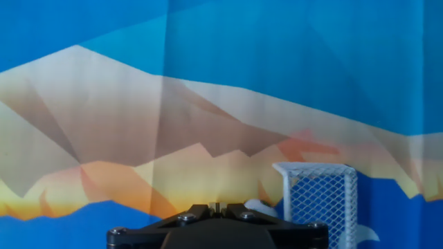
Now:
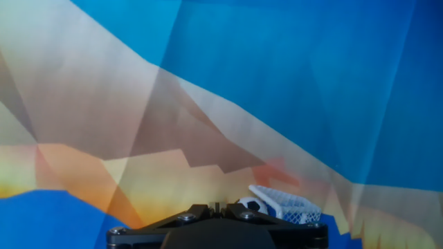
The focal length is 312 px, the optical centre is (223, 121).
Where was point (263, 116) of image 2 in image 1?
[274, 92]
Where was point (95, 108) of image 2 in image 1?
[118, 124]
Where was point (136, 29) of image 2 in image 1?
[136, 50]
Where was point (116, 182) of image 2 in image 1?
[150, 184]
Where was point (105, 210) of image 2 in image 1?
[147, 211]
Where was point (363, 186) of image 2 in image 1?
[421, 137]
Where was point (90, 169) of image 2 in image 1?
[126, 177]
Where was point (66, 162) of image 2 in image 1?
[106, 176]
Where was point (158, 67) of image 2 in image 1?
[161, 76]
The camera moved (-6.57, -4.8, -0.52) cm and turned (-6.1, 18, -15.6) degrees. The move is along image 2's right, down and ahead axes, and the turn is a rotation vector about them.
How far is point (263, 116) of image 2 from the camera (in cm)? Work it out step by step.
In image 1: (274, 92)
Lens distortion: small
Corrected for the turn = (274, 92) rotated by (6.1, -18, 15.6) degrees = (187, 60)
Parallax in x = 187 - 263 = -76 px
Pixels from centre = 187 - 223 = -36 px
Depth = (focal length * move right - pixels from centre * move ahead) / parallax = (312 * (-6.57) - (-36) * (-0.52)) / (-76) = (-2049.84 - 18.72) / (-76) = -2068.56 / (-76) = 27.2 cm
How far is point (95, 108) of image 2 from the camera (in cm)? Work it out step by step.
In image 1: (118, 124)
Lens distortion: small
Corrected for the turn = (118, 124) rotated by (6.1, -18, 15.6) degrees = (0, 39)
Parallax in x = 0 - 95 = -95 px
Pixels from centre = 0 - 223 = -223 px
Depth = (focal length * move right - pixels from centre * move ahead) / parallax = (312 * (-6.57) - (-223) * (-0.52)) / (-95) = (-2049.84 - 115.96) / (-95) = -2165.8 / (-95) = 22.8 cm
